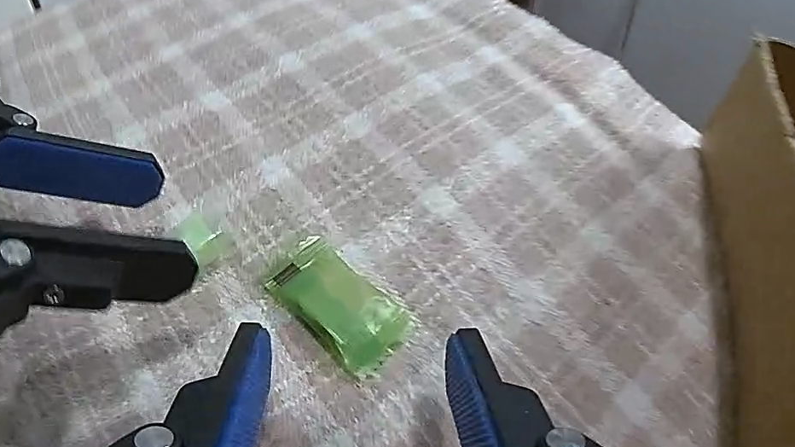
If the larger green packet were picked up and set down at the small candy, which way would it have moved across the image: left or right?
Left
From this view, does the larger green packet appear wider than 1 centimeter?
Yes
